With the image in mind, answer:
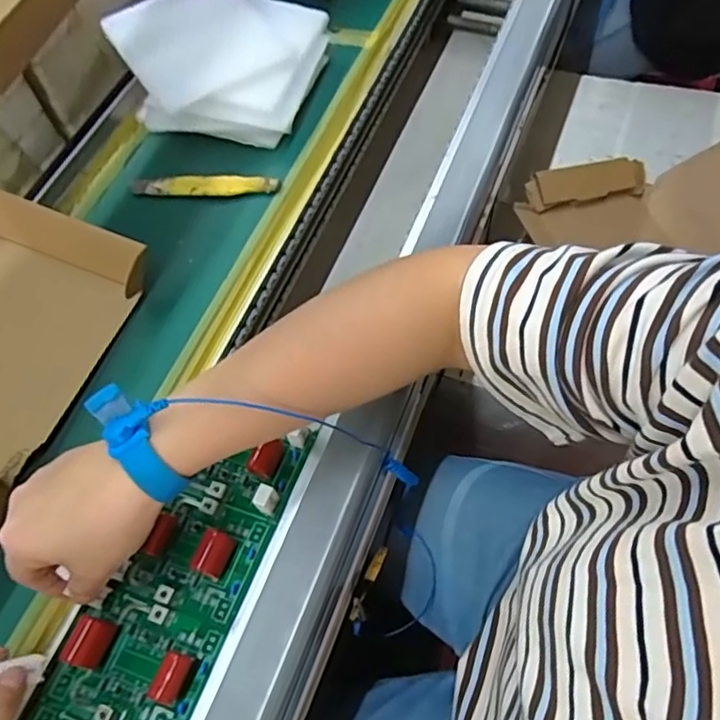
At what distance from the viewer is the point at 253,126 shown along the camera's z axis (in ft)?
1.82

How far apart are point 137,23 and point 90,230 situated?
22.1cm

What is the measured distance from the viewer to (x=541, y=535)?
0.35m

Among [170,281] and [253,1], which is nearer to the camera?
[170,281]

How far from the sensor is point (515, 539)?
526 mm

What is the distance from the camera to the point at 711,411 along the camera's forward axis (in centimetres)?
22.6

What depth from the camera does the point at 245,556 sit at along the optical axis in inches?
16.02

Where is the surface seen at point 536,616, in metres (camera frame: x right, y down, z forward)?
(0.090, 0.131, 0.296)

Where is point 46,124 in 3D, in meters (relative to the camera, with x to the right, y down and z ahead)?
(-0.338, -0.254, 0.709)

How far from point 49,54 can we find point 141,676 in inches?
24.43

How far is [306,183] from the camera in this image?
545 millimetres

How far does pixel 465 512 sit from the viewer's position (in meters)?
0.56

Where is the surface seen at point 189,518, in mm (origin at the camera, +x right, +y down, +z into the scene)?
(-116, 109, 421)

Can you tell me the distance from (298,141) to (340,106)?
5.3 cm

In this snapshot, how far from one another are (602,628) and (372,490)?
0.21m

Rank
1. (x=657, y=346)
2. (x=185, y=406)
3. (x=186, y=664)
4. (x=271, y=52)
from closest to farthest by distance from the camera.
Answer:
(x=657, y=346), (x=185, y=406), (x=186, y=664), (x=271, y=52)

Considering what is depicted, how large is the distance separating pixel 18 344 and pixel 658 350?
44.2cm

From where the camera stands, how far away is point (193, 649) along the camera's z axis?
379 mm

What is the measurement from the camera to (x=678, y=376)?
246 mm

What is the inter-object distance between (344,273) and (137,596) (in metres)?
0.36

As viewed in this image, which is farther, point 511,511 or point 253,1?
point 253,1

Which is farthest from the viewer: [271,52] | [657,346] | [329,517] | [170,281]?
[271,52]

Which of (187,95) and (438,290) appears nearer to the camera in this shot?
(438,290)
